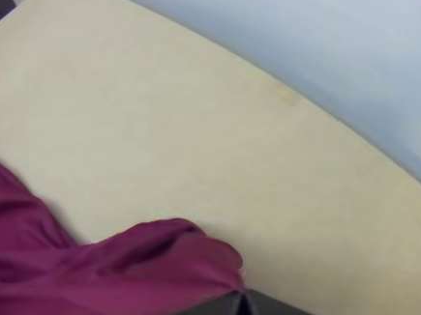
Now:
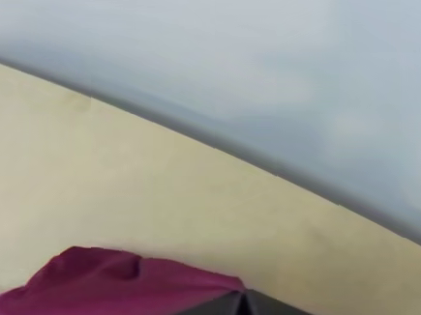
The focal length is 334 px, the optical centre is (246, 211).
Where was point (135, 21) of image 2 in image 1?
[378, 38]
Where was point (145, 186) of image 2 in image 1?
[359, 206]
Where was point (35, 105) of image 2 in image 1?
[232, 83]
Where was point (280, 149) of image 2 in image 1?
out of view
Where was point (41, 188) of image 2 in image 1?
[242, 178]
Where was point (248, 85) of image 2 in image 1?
out of view
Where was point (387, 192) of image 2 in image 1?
out of view
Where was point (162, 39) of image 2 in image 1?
[399, 65]
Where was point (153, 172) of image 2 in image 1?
[367, 194]
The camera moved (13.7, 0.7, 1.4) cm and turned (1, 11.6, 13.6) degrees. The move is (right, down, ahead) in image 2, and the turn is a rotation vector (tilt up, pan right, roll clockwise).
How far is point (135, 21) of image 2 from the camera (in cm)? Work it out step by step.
In image 1: (378, 38)
Lens distortion: too large to triangulate
Estimated depth: about 27.8 cm
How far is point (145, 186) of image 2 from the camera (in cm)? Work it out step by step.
In image 1: (359, 206)
Lens distortion: too large to triangulate
Estimated depth: about 30.7 cm
